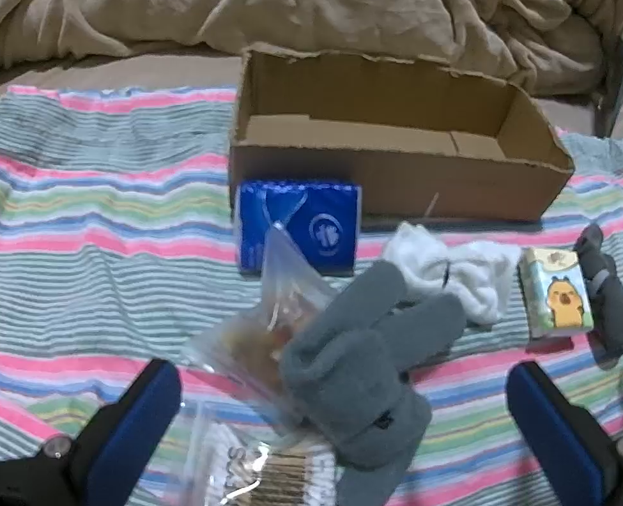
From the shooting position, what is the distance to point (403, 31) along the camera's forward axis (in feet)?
1.448

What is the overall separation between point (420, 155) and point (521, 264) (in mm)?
122

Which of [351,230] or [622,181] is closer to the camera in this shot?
[351,230]

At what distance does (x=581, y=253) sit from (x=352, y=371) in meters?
0.229

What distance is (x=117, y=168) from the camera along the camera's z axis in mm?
310

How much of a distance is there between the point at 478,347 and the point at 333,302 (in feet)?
0.367

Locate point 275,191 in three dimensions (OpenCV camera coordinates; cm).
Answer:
(-2.2, -3.6, 23.0)

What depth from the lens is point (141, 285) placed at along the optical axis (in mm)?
232

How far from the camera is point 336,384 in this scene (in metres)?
0.158

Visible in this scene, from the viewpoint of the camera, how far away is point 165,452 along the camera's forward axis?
186mm

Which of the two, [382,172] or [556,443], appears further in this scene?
[382,172]

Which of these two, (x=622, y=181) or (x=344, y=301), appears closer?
(x=344, y=301)

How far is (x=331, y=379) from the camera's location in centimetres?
15.7

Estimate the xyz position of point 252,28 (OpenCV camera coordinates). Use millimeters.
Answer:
(-80, -285, 438)

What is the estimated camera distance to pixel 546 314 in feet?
0.739

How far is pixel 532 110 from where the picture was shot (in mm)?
295

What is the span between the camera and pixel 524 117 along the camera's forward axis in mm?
307

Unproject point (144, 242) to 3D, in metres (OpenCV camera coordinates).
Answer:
(-0.118, -0.007, 0.258)

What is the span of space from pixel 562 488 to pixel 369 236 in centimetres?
22.4

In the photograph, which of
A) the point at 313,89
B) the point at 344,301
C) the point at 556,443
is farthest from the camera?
the point at 313,89

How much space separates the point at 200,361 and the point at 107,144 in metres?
0.233

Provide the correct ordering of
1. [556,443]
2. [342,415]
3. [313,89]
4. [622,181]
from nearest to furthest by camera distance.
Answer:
[556,443], [342,415], [313,89], [622,181]

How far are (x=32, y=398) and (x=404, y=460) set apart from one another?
0.734 feet
